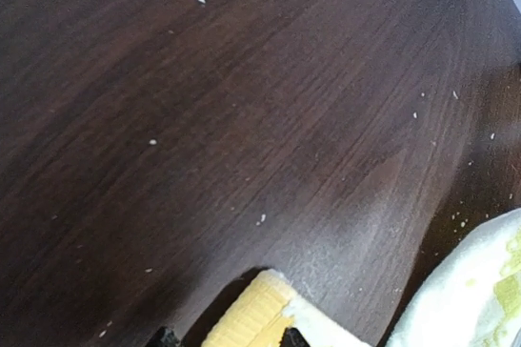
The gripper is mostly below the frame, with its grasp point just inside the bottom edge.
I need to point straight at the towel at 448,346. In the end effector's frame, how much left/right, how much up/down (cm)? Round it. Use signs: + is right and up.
[+15, -9]
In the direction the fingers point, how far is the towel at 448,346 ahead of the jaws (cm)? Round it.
4
